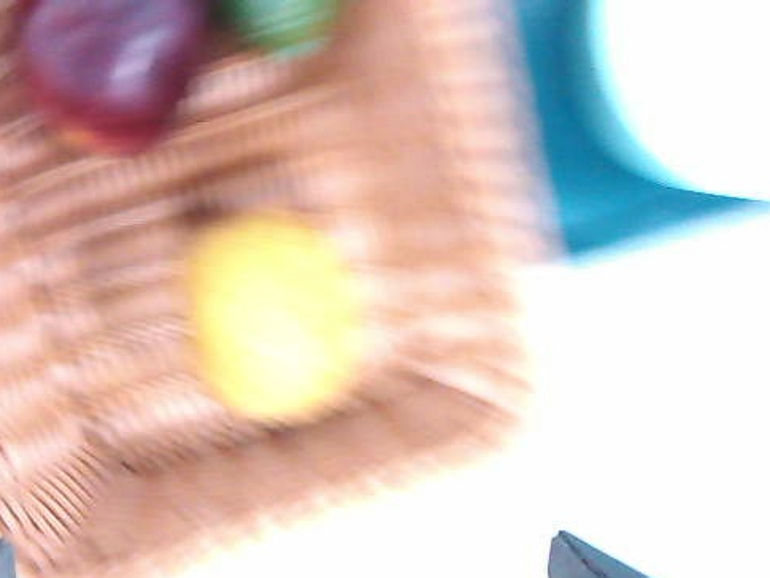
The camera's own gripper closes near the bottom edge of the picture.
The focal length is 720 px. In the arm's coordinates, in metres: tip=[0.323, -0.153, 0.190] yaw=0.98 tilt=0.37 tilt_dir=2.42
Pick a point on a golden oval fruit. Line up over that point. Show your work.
Golden oval fruit: pixel (275, 316)
Going straight down, the gripper lands at: (270, 469)
Offset right in the image ≈ 0.002 m
Offset up in the image ≈ 0.052 m
Image right, in the arm's axes = (cos(yaw), sin(yaw)) = (cos(0.98), sin(0.98)) = (0.557, 0.830)
Image up, in the arm's axes = (-sin(yaw), cos(yaw)) = (-0.830, 0.557)
Move = offset right · image right + offset up · image up = 0.002 · (0.557, 0.830) + 0.052 · (-0.830, 0.557) = (-0.042, 0.031) m
New position = tip + move = (0.323, -0.153) + (-0.042, 0.031) = (0.281, -0.122) m
Length of the move = √((-0.042)² + 0.031²) = 0.052 m
Lined up before moving (within 0.02 m)? 0.052 ≥ 0.02, so no
